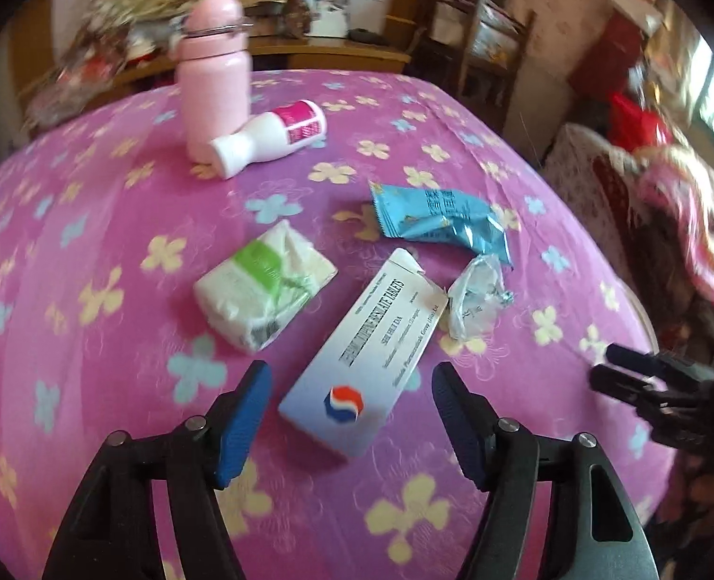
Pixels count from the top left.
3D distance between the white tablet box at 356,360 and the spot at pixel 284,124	8.4 inches
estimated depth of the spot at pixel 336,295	7.2 inches
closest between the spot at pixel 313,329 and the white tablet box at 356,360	The white tablet box at 356,360
